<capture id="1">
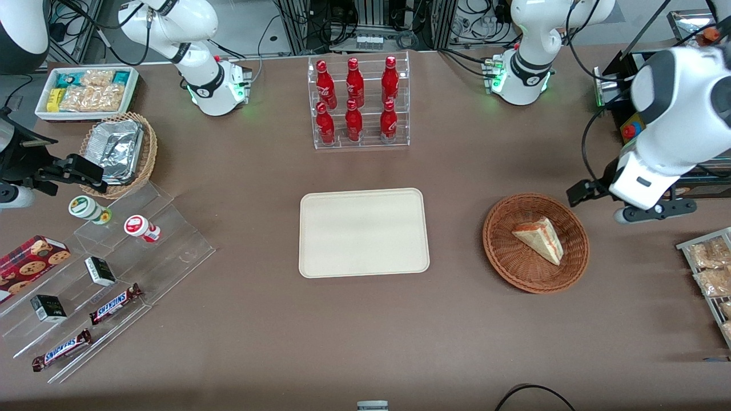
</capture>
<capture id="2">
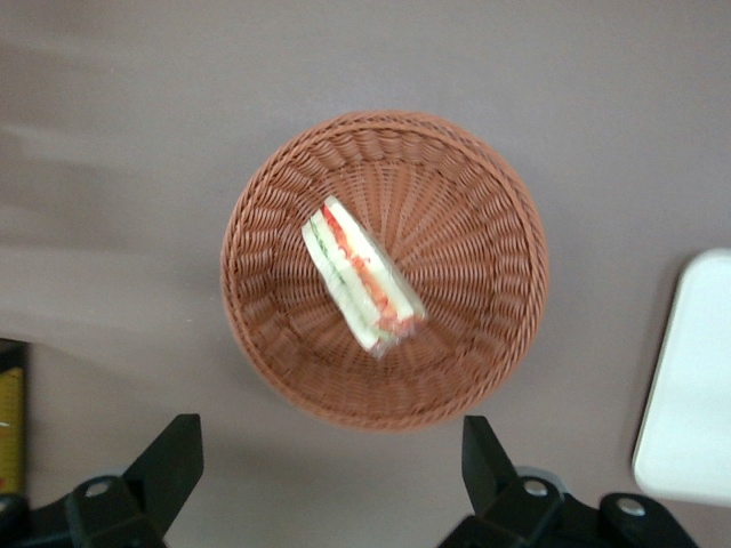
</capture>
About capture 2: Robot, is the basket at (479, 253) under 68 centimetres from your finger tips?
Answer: yes
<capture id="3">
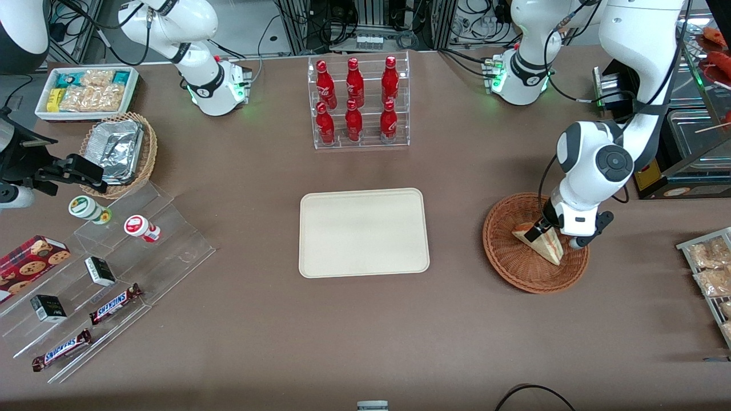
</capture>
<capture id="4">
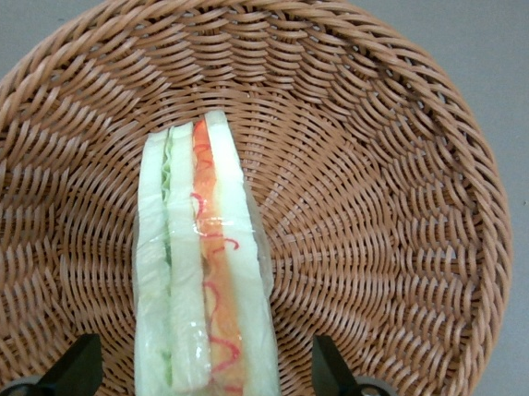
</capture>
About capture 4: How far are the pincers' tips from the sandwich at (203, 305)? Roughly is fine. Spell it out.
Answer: four centimetres
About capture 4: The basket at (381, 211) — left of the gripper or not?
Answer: no
